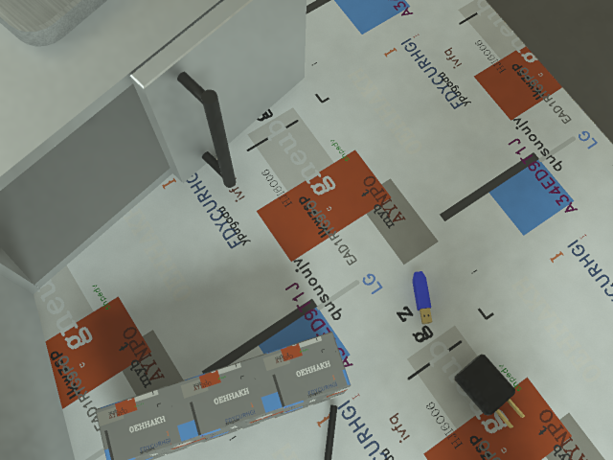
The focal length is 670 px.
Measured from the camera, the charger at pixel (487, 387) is 0.53 m away.
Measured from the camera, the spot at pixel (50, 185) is 0.58 m away.
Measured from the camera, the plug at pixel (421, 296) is 0.56 m away.
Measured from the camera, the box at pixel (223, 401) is 0.46 m away.
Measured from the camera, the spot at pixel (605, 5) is 1.71 m away.
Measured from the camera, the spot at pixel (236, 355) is 0.55 m away.
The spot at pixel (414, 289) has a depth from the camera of 0.57 m.
